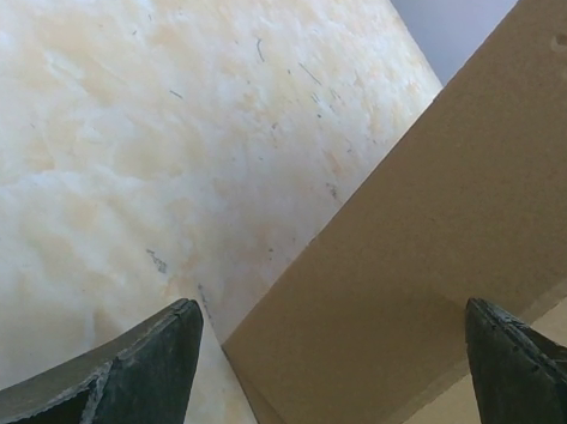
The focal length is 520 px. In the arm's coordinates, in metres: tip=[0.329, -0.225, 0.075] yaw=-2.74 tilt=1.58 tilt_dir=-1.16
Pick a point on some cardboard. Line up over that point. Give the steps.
Cardboard: at (532, 171)
Going straight down, the gripper lands at: (196, 380)
Offset right in the picture ≈ 0.012 m
Offset up in the picture ≈ 0.020 m
Picture right, in the arm's axes = (cos(yaw), sin(yaw)) = (cos(-2.74), sin(-2.74)) = (-0.920, -0.391)
Picture up, in the arm's axes = (-sin(yaw), cos(yaw)) = (0.391, -0.920)
Move = offset right × picture right + offset up × picture up = 0.012 × (-0.920, -0.391) + 0.020 × (0.391, -0.920) = (-0.003, -0.023) m
New position = tip + move = (0.329, -0.225) + (-0.003, -0.023) = (0.326, -0.248) m
Distance to move = √((-0.003)² + (-0.023)²) = 0.023 m
Lined up before the move (within 0.02 m)? 0.023 ≥ 0.02, so no
